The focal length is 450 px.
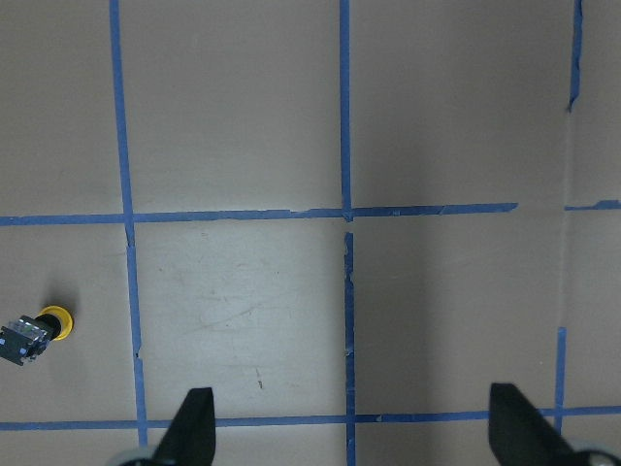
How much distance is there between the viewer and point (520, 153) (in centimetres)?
48.8

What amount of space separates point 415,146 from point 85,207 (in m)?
0.365

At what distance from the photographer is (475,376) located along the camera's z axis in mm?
517

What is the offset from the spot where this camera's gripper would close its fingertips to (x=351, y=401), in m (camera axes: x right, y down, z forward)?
(0.032, 0.135, 0.359)

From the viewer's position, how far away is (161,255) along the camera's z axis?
498 millimetres

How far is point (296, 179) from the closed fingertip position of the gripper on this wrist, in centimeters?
35.1

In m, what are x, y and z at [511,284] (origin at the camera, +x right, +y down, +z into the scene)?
(0.223, 0.056, 0.505)

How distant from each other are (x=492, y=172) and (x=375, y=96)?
151 mm

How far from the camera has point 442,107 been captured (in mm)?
482

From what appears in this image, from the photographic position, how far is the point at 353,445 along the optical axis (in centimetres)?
52.5

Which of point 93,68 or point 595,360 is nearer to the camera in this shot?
point 93,68

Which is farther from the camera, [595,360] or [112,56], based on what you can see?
[595,360]

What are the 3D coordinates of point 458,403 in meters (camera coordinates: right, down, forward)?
(0.168, 0.195, 0.520)

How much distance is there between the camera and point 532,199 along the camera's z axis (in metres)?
0.494

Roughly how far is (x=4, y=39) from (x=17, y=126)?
0.298 feet

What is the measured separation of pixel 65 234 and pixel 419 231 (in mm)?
390

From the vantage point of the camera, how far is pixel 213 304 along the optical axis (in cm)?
50.5

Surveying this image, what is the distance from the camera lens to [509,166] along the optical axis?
49.0cm

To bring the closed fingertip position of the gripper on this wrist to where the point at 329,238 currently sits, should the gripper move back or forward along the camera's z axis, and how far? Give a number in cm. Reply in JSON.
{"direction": "forward", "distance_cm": 33.7}

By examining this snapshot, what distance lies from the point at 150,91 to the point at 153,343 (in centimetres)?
27.7

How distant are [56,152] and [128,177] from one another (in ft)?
0.264

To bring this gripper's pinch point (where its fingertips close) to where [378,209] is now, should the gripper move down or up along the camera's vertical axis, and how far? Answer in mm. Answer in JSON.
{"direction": "up", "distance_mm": 86}

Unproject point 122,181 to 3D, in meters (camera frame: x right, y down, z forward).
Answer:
(-0.207, -0.058, 0.489)

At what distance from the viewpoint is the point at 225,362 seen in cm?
51.2
